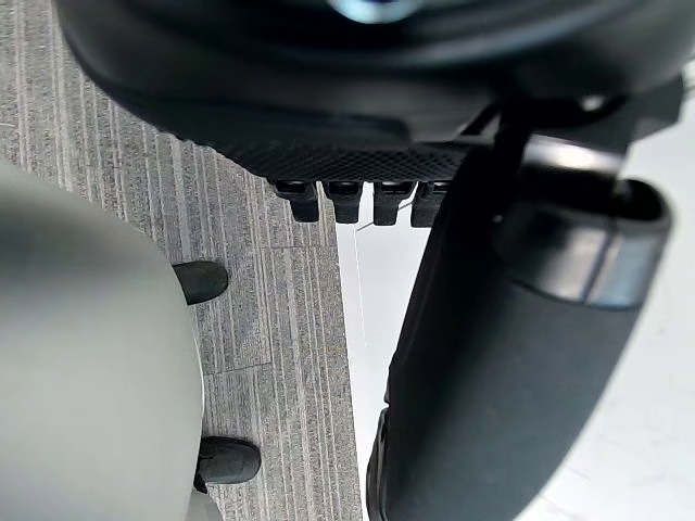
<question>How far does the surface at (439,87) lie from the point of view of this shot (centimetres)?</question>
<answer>4.5 centimetres</answer>
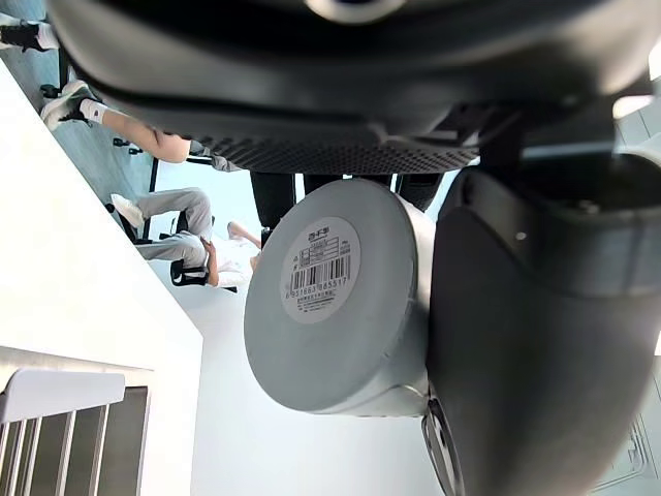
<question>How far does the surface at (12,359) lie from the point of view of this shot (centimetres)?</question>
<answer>19.1 centimetres</answer>
